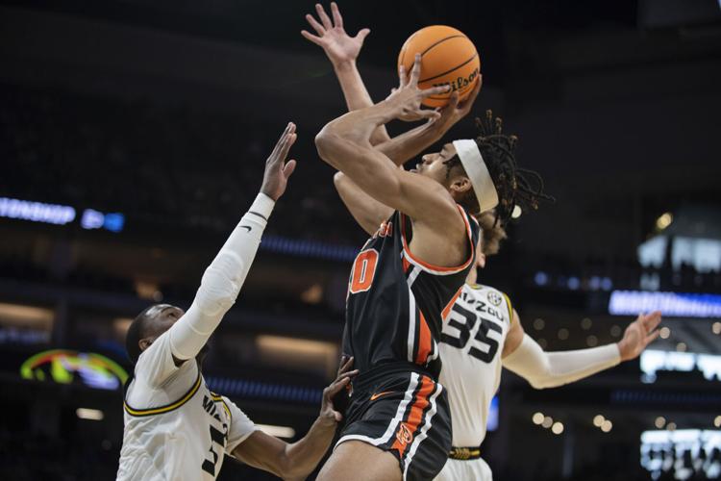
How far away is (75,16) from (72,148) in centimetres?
327

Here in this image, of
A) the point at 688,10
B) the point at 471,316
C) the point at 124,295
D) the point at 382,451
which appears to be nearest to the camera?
the point at 382,451

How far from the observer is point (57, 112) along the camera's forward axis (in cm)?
2214

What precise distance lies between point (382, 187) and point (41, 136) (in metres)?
19.3

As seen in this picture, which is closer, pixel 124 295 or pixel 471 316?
pixel 471 316

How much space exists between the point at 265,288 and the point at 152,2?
7.71m

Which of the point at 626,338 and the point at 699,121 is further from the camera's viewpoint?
the point at 699,121

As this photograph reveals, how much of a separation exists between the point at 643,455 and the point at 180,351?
18733mm

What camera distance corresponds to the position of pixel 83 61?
22.2 meters

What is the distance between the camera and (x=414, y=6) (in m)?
13.7

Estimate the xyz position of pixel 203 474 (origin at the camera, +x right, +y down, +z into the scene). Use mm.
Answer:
(-650, 968, 3787)

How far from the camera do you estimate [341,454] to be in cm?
316

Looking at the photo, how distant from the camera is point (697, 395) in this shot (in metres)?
19.4

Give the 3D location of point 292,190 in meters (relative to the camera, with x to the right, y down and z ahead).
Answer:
(-1.62, -1.18, 21.86)

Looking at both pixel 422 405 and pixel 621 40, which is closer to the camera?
pixel 422 405

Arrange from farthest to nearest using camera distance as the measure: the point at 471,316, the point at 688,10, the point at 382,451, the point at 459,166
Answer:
the point at 688,10, the point at 471,316, the point at 459,166, the point at 382,451

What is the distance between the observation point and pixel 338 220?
21656 mm

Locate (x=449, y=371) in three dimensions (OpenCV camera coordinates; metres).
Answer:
(0.43, 0.63, 4.43)

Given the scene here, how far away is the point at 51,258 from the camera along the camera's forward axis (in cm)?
2130

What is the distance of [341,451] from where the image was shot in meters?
3.17

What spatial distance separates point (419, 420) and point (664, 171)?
1999cm

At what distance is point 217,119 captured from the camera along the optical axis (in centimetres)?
2280

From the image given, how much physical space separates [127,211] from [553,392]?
1020cm
